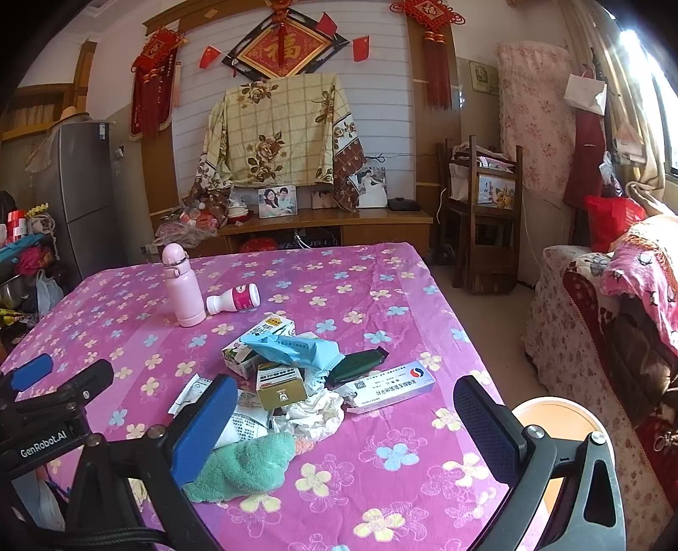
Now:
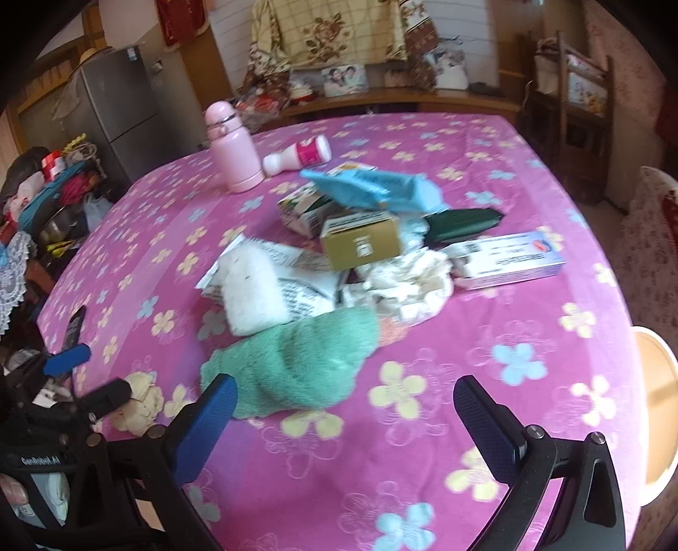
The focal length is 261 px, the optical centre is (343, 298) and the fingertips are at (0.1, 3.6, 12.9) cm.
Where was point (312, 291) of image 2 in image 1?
[251, 421]
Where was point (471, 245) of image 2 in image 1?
[359, 383]
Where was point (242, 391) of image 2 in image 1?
[214, 483]
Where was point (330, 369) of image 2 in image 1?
[268, 467]
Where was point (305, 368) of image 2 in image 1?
[254, 467]
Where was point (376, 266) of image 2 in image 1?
[293, 405]
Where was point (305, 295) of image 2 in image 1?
[248, 424]
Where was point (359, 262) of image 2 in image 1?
[281, 404]
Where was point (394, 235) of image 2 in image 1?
[301, 388]
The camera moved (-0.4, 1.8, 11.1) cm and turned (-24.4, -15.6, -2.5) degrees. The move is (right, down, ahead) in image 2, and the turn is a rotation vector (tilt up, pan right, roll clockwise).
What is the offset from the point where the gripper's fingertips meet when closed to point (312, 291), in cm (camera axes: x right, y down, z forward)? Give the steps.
In image 1: (251, 421)
Lens distortion: too large to triangulate
Estimated depth ~ 19.3 cm
Right of the camera = (x - centre x) * depth / focal length = (312 - 343) * 19.3 / 261 = -2.3 cm
Down from the camera = (y - centre y) * depth / focal length = (291 - 298) * 19.3 / 261 = -0.5 cm
From the fingertips = (right, down, depth) - fingertips = (-2.3, -0.5, 19.3) - (0.1, 3.6, 12.9) = (-2.4, -4.1, 6.4) cm
If I closed now, would that point be between the fingertips? no
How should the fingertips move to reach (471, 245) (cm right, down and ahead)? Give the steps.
In image 1: (359, 383)
Lens distortion: too large to triangulate
Estimated depth ~ 19.9 cm
Right of the camera ~ 10.9 cm
Down from the camera ~ -4.5 cm
From the fingertips = (right, down, depth) - fingertips = (10.9, -4.5, 19.9) - (0.1, 3.6, 12.9) = (10.8, -8.1, 7.0) cm
If I closed now, would that point be between the fingertips? no
